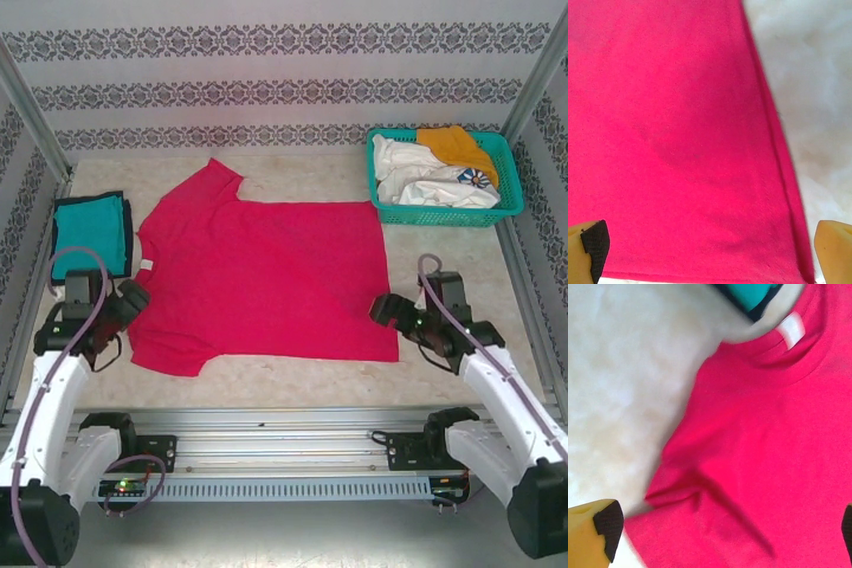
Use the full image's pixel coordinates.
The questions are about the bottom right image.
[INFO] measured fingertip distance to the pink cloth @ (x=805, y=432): 18.0 cm.
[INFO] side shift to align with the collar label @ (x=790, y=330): Right by 6.4 cm.
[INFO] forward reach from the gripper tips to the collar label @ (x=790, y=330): 20.6 cm.
